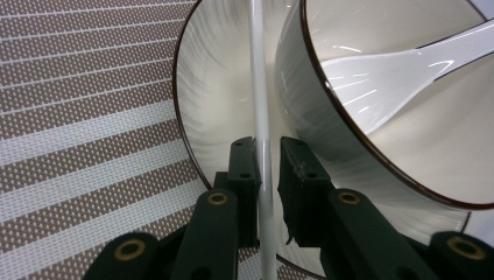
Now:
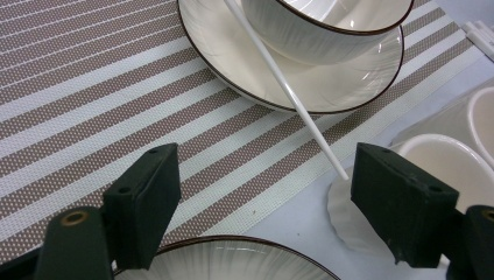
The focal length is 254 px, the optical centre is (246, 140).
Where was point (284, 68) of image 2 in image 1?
hidden
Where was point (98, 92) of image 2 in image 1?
[13, 178]
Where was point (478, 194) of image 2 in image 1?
out of view
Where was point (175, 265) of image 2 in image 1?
out of view
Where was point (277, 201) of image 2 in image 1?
out of view
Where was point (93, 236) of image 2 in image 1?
on the gripper
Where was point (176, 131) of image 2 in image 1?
hidden
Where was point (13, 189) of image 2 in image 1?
out of view
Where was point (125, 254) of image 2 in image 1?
on the gripper
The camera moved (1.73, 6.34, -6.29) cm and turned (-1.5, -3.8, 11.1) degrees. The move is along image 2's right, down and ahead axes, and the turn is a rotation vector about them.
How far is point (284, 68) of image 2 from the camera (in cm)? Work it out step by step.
In image 1: hidden, so can't triangulate
Estimated depth: about 20.4 cm
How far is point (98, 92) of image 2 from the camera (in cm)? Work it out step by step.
In image 1: (13, 178)
Lens distortion: small
Without the rotation = (13, 178) rotated by (1.5, 3.8, -11.1) degrees = (53, 209)
Parallax in y = 209 - 92 = 117 px
Pixels from centre = 209 - 140 = 69 px
Depth = (focal length * move down - pixels from centre * move ahead) / parallax = (254 * 6.34 - 69 * (-6.29)) / 117 = (1610.36 - (-434.01)) / 117 = 2044.37 / 117 = 17.5 cm
